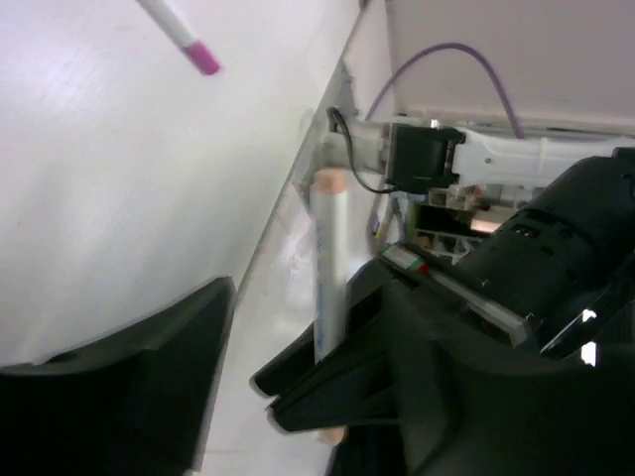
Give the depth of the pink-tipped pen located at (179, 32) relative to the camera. 249 mm
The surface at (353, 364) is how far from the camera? 145 mm
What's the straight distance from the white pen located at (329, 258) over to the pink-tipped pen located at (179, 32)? 200 mm
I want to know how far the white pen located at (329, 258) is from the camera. 143 mm
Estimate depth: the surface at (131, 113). 232 mm
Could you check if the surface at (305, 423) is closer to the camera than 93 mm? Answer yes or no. no
